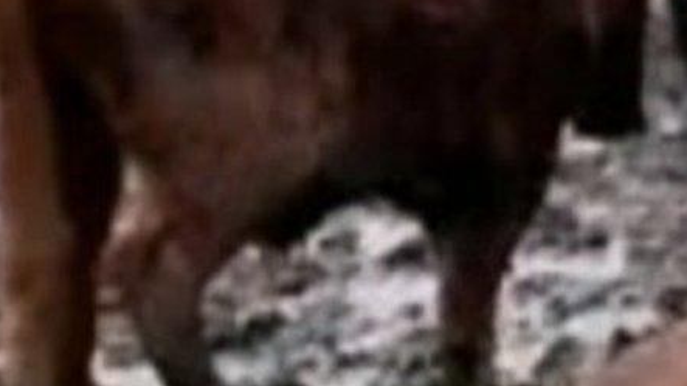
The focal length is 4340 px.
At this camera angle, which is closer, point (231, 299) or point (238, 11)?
point (238, 11)

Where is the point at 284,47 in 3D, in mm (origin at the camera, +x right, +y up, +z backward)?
(-108, 266, -7909)

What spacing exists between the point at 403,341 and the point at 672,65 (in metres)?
4.59

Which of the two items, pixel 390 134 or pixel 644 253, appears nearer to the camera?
pixel 390 134

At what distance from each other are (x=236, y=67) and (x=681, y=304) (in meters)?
2.28

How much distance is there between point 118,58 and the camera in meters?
7.58

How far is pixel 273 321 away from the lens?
9.75 meters

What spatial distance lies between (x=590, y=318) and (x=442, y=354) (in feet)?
2.53

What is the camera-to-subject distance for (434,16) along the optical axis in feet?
28.0

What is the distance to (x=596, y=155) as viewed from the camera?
39.7 feet

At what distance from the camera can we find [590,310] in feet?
32.1

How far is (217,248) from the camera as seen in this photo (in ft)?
25.6

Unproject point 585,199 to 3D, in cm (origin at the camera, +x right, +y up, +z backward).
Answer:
(64, -2, -1141)

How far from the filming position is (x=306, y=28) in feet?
26.2

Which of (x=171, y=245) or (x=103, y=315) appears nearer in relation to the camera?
(x=171, y=245)

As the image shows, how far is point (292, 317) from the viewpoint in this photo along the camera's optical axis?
9845 millimetres

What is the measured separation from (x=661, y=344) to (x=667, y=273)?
716cm

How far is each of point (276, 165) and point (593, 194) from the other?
3681mm

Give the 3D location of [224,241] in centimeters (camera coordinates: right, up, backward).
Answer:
(-21, -9, -779)

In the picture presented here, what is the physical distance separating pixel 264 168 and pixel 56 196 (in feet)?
1.32

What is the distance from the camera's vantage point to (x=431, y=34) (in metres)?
8.52
